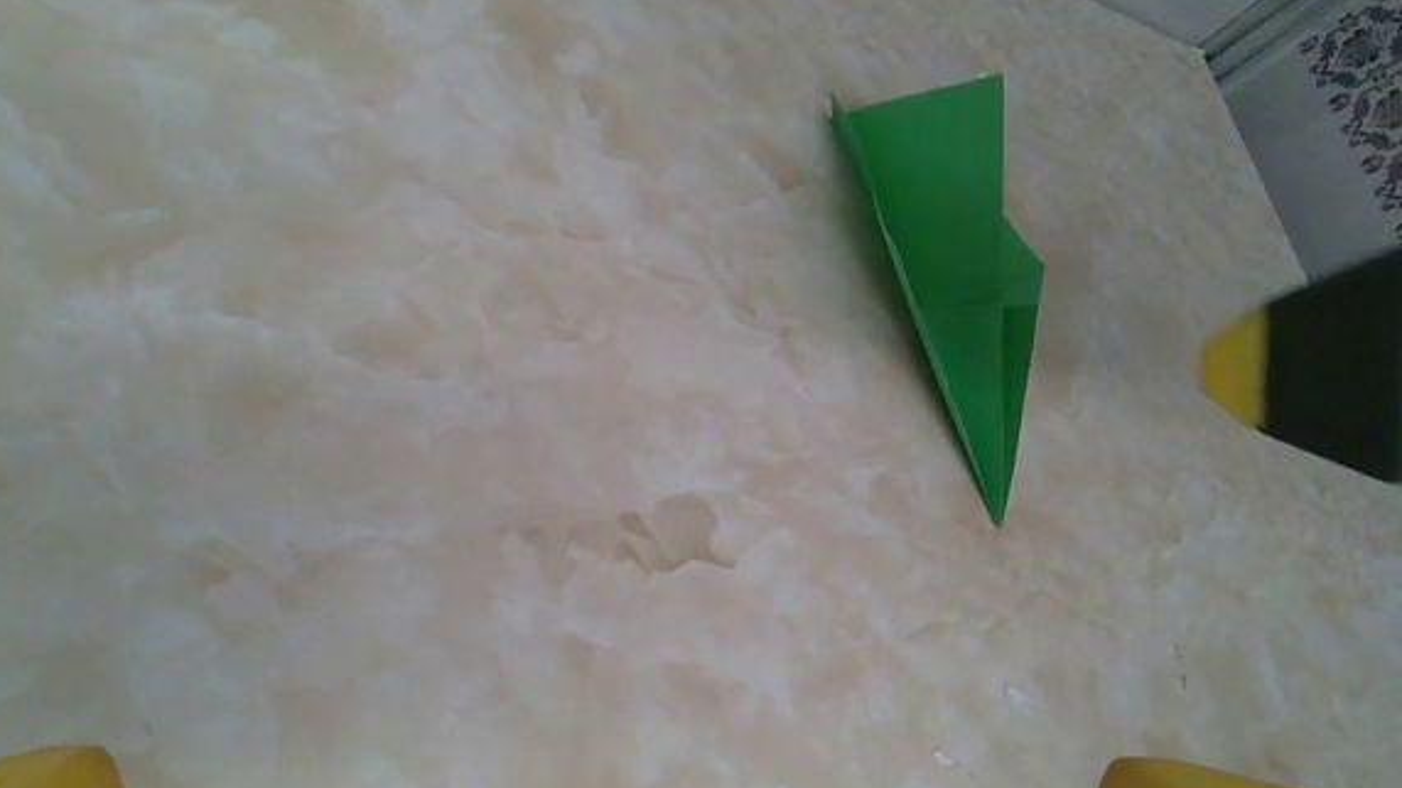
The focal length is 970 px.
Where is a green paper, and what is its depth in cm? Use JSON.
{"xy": [924, 153], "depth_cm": 43.0}
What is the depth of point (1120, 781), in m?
0.090
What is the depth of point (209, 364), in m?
0.270
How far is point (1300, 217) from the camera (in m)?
0.763
